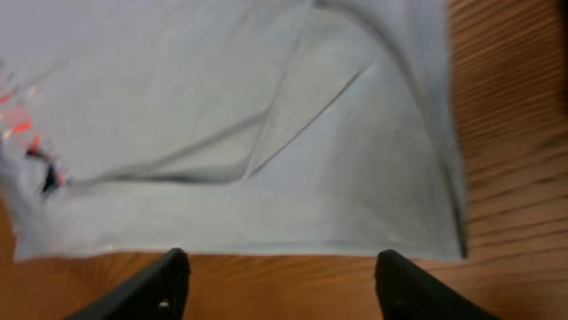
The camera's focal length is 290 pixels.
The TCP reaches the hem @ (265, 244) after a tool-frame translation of 0.6 inches to the left, 4.1 inches down and 5.0 inches forward.
